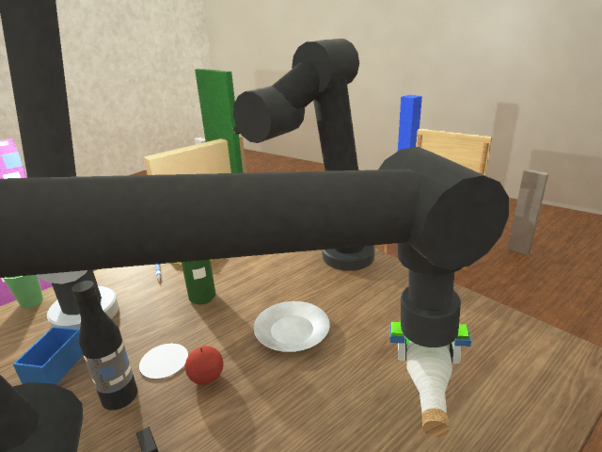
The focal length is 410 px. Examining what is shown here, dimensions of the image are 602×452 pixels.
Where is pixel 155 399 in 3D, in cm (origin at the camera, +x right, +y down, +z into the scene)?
(-25.0, 29.9, 70.6)

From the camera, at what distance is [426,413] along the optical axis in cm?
49.0

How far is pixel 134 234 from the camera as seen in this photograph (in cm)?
33.4

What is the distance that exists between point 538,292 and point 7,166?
2.790 metres

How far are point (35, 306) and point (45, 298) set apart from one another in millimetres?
30

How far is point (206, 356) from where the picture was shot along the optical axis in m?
0.711

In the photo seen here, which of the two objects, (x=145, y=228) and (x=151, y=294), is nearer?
(x=145, y=228)

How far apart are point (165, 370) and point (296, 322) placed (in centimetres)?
27.3

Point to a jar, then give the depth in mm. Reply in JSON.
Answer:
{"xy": [198, 281], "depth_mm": 908}

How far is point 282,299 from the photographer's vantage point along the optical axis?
94.4cm

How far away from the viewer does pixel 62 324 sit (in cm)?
84.8

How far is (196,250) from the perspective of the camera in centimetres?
36.0

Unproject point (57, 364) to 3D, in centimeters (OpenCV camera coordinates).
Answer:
(-44.3, 25.3, 74.7)

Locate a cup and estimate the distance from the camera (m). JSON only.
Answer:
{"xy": [25, 290], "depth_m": 0.936}

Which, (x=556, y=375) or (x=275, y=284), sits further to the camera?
(x=275, y=284)

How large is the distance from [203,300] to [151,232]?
0.625 metres

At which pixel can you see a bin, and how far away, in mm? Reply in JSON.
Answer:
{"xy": [45, 351], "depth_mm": 791}

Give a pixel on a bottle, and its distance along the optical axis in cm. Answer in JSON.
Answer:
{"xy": [103, 350], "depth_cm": 63.8}

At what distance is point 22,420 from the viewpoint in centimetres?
40.8

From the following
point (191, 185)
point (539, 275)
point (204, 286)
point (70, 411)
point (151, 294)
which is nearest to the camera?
point (191, 185)

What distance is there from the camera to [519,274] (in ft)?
8.334
